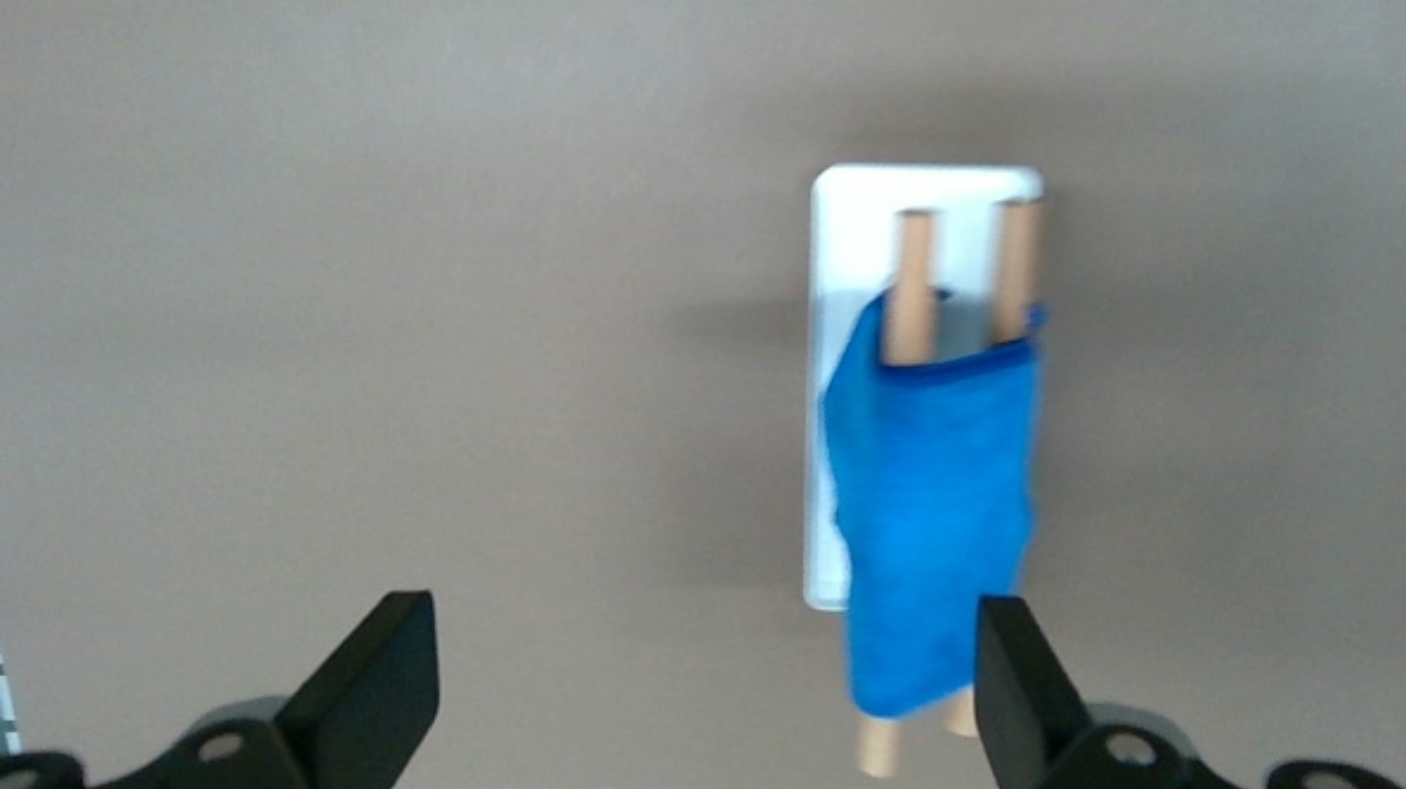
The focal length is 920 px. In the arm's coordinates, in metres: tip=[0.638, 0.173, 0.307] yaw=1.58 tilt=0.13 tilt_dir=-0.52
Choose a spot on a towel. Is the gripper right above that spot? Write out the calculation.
Towel: pixel (934, 520)
Where the gripper would land: (782, 305)
Gap right in the picture ≈ 0.063 m
Gap up in the picture ≈ -0.061 m
Picture right, in the arm's axes = (cos(yaw), sin(yaw)) = (cos(1.58), sin(1.58)) = (-0.009, 1.000)
Picture up, in the arm's axes = (-sin(yaw), cos(yaw)) = (-1.000, -0.009)
Move = gap right * picture right + gap up * picture up = 0.063 * (-0.009, 1.000) + (-0.061) * (-1.000, -0.009) = (0.060, 0.064) m
New position = tip + move = (0.638, 0.173) + (0.060, 0.064) = (0.698, 0.237) m
Distance to move = sqrt(0.060^2 + 0.064^2) = 0.088 m
Lined up (within 0.02 m)? 0.088 >= 0.02, so no
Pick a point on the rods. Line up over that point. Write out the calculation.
Rods: pixel (913, 256)
Where the gripper would land: (782, 305)
Gap right in the picture ≈ 0.053 m
Gap up in the picture ≈ 0.046 m
Picture right, in the arm's axes = (cos(yaw), sin(yaw)) = (cos(1.58), sin(1.58)) = (-0.009, 1.000)
Picture up, in the arm's axes = (-sin(yaw), cos(yaw)) = (-1.000, -0.009)
Move = gap right * picture right + gap up * picture up = 0.053 * (-0.009, 1.000) + 0.046 * (-1.000, -0.009) = (-0.046, 0.053) m
New position = tip + move = (0.638, 0.173) + (-0.046, 0.053) = (0.592, 0.226) m
Distance to move = sqrt((-0.046)^2 + 0.053^2) = 0.070 m
Already lined up (within 0.02 m)? 0.070 >= 0.02, so no
